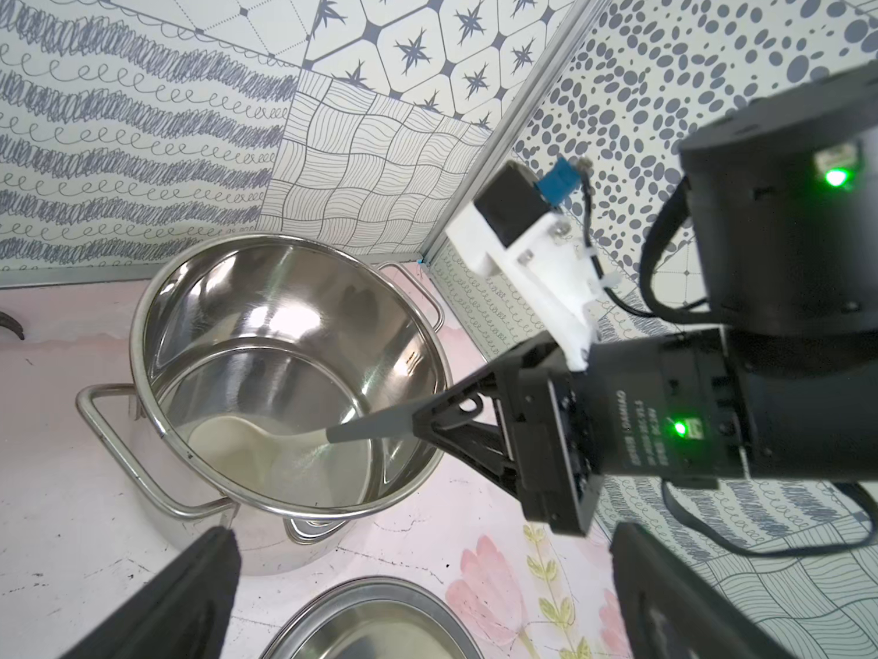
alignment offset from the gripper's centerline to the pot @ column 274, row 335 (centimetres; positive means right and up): (-19, -14)
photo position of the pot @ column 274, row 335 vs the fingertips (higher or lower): higher
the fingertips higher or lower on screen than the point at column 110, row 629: higher
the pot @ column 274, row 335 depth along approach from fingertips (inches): 14
